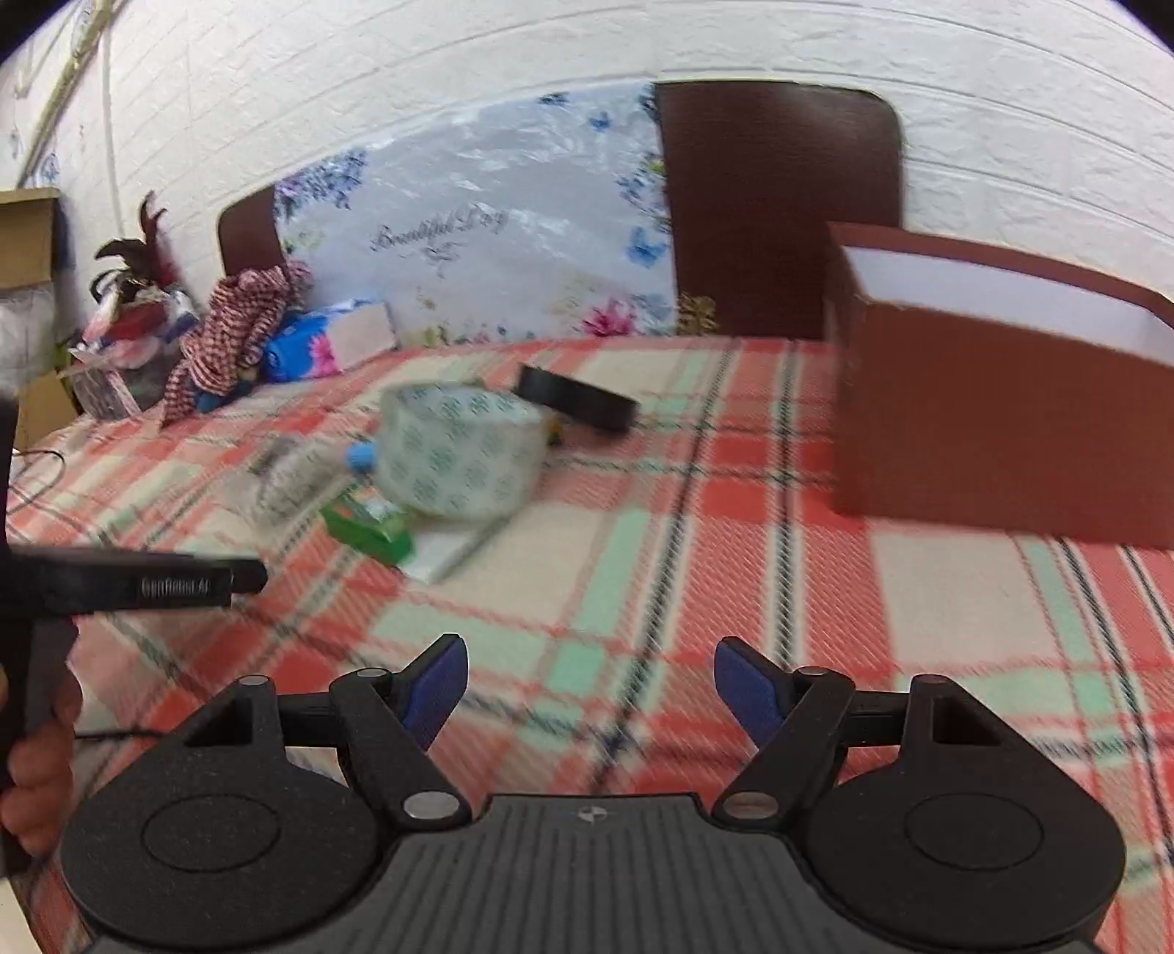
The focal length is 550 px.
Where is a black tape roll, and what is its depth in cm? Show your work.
Pixel: (577, 397)
Edges: (517, 381), (634, 420)
Size in the image = √((634 - 517)² + (420 - 381)²) = 123 px
Physical size ≈ 7.1 cm
Distance = focal length × physical size / size in the image = 550 × 7.1 / 123 = 31.7 cm
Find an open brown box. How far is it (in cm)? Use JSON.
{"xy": [1006, 426], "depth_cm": 17.7}
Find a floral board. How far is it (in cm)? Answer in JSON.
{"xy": [478, 243], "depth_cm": 48.1}
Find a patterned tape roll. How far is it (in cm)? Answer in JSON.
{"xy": [463, 456], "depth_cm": 23.4}
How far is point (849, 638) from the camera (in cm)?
17.9
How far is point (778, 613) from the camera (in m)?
0.194
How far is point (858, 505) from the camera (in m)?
0.232
